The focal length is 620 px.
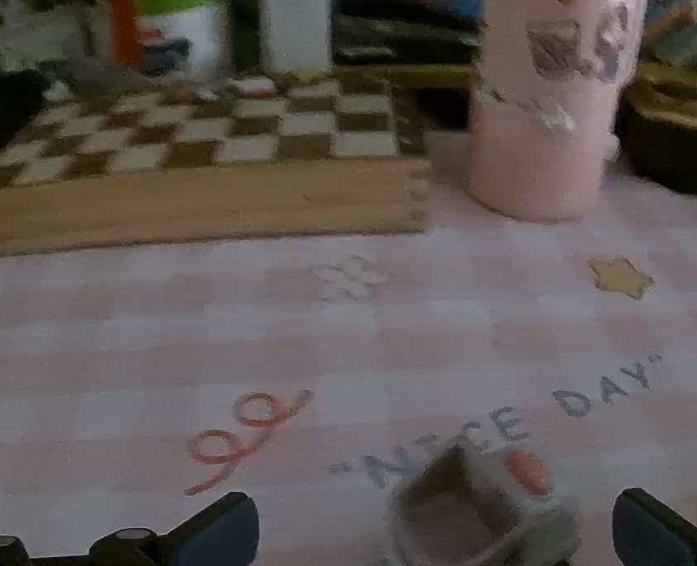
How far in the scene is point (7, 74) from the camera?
1.448ft

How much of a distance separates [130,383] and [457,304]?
155mm

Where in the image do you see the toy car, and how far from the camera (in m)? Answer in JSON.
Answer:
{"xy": [479, 536], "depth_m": 0.155}

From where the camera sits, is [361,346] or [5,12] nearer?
[361,346]

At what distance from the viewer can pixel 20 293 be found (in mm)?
314

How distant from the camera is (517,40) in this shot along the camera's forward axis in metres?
0.297

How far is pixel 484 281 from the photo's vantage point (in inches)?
11.96

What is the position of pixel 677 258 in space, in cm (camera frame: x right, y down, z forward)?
(18.7, -1.8, 31.9)

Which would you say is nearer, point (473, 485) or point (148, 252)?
point (473, 485)

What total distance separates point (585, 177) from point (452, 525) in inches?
9.62

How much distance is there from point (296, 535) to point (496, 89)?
9.81 inches

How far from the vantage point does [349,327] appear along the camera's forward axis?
0.280 m

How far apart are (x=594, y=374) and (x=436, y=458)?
116 mm

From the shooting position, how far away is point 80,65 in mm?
555

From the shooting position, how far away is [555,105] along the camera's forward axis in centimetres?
30.6

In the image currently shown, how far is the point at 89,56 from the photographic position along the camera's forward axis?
0.577 m

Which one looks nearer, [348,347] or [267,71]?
[348,347]

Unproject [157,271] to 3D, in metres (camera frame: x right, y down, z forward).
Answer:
(-0.103, -0.007, 0.320)
